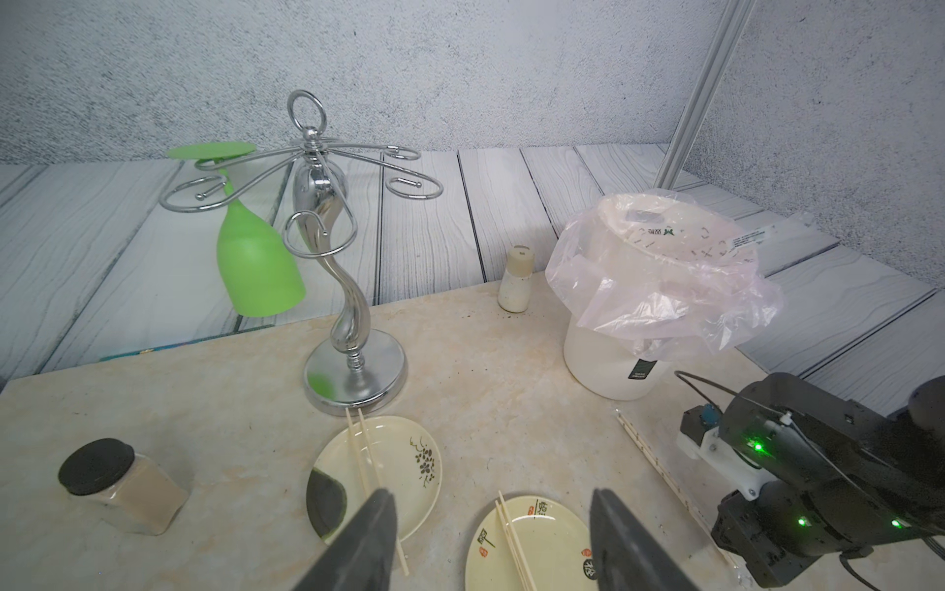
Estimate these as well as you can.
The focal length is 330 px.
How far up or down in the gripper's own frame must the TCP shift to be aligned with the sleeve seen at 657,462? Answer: down: 28.0cm
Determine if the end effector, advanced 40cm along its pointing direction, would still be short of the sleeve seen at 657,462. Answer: no
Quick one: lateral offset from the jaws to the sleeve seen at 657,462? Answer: right: 23.3cm
